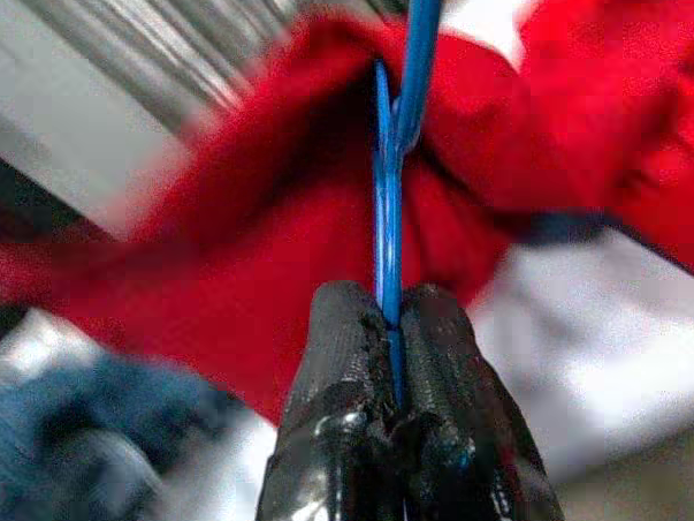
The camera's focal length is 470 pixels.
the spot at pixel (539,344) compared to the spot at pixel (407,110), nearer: spot at pixel (407,110)
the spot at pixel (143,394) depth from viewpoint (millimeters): 381
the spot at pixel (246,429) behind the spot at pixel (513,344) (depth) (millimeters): 118
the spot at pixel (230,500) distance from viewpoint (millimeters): 303
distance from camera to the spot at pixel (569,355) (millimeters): 200
